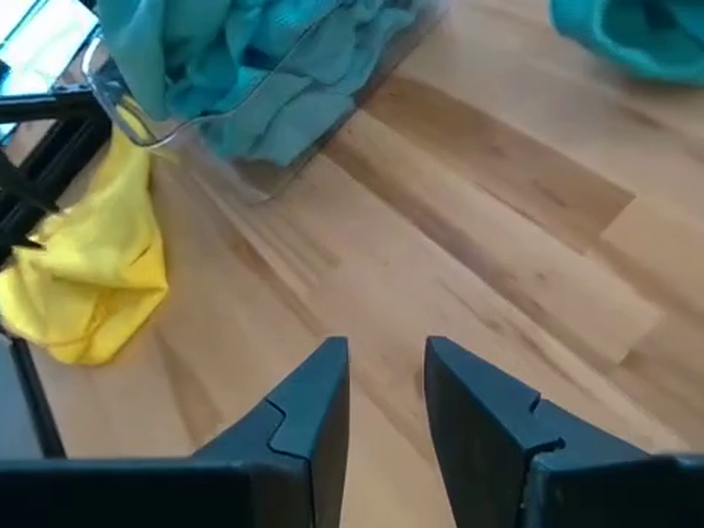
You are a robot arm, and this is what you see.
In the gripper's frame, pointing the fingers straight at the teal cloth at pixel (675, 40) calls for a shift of 16.9 cm to the right and 8.2 cm up.
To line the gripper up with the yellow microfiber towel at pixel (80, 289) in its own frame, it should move 24.3 cm to the left and 10.8 cm down.
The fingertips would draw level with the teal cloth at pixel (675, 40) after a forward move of 19.7 cm.
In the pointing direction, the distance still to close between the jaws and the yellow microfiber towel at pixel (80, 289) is 30.0 cm.
